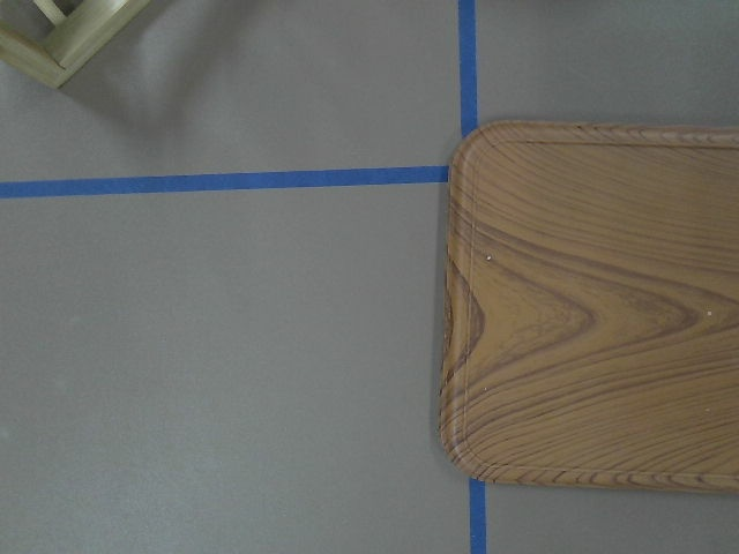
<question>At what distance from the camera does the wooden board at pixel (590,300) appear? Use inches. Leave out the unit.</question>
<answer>12</answer>
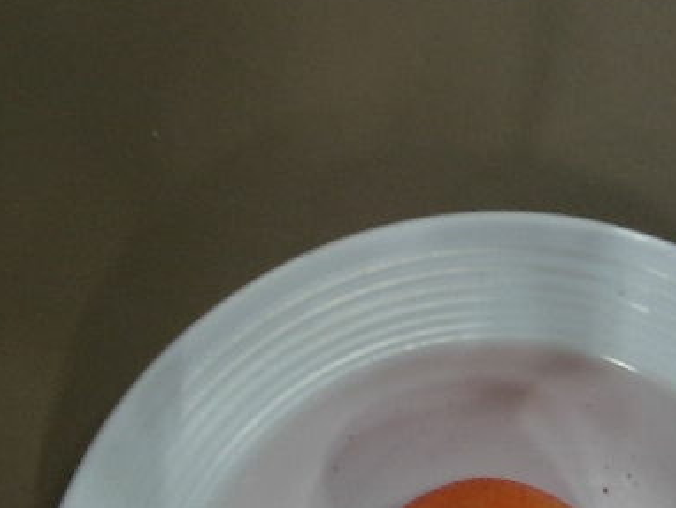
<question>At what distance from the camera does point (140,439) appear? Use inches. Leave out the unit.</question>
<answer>8</answer>
